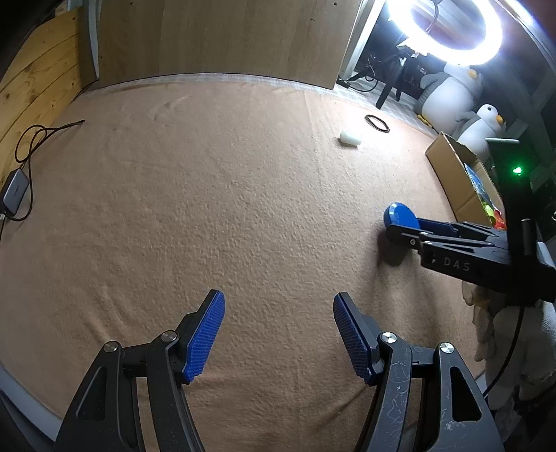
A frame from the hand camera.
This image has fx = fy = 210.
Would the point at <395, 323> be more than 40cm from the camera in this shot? no
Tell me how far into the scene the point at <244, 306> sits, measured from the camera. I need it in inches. around 6in
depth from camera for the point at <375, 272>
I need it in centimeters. around 20cm
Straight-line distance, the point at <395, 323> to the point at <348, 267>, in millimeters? around 77mm
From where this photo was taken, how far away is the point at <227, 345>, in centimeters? around 14cm
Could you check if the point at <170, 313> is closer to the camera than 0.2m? yes
